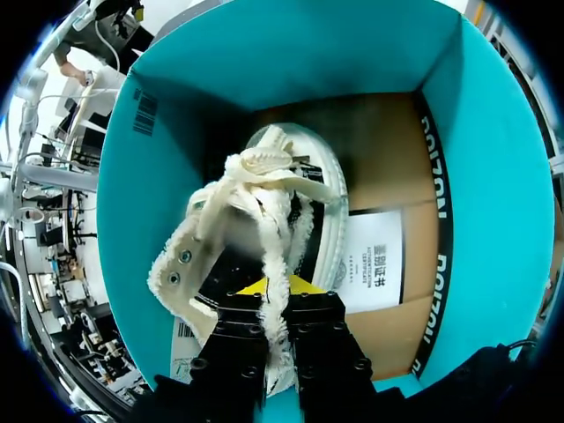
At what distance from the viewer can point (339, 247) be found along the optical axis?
13.2 cm

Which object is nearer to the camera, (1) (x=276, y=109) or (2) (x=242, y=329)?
(2) (x=242, y=329)

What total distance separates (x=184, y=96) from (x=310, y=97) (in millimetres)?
139

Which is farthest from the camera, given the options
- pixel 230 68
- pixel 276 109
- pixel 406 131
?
pixel 276 109

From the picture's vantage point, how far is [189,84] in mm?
131

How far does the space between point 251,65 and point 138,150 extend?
11.8cm

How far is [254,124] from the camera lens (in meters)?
0.21

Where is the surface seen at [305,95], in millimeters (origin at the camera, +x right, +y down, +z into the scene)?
(25, -129, 182)

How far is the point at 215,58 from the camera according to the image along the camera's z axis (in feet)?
0.36

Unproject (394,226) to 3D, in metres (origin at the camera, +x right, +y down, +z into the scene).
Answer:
(0.118, 0.019, 0.173)

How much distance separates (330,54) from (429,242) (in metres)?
0.21

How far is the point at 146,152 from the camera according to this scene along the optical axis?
4.49 inches

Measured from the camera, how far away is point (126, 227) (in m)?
0.09

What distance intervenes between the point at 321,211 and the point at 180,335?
0.16m

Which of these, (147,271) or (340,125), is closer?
(147,271)

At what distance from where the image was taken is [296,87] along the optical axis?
166 mm

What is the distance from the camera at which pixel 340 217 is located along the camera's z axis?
13.5 centimetres

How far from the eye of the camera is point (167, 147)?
13.8cm

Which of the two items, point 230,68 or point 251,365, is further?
point 230,68

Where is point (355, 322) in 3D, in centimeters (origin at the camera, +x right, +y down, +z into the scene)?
(8.3, 13.1, 17.5)

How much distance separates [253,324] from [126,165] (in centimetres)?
13.1

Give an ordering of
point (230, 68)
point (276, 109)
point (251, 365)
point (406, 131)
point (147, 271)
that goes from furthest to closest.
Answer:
point (276, 109) → point (406, 131) → point (230, 68) → point (147, 271) → point (251, 365)

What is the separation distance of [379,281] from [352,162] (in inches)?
5.23
